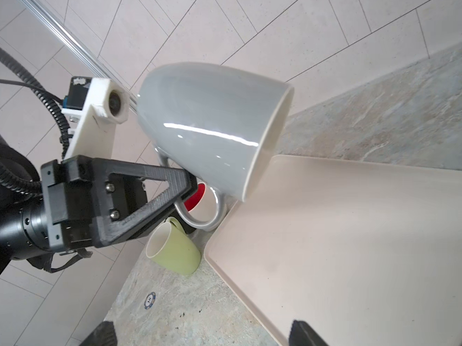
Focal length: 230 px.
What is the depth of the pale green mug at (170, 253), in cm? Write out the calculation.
Physical span ~ 8.2 cm
Opposite edges: (158, 264), (189, 238)
Span in pixels = sqrt((189 - 158)**2 + (264 - 238)**2) = 40 px
Distance = focal length * physical span / span in pixels = 230 * 8.2 / 40 = 47.1 cm
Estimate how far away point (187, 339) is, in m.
0.42
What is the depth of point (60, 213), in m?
0.17
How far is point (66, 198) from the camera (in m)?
0.17
